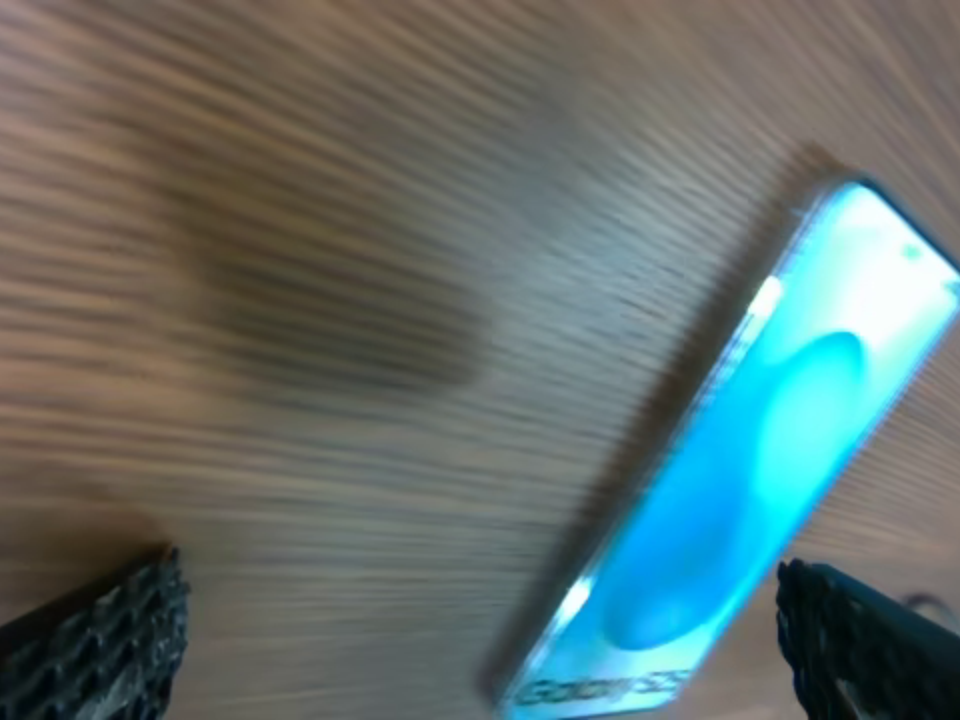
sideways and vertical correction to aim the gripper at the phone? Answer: The offset is 7.9 cm to the right and 2.3 cm up.
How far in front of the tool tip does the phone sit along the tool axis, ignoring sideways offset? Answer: Approximately 6.0 cm.
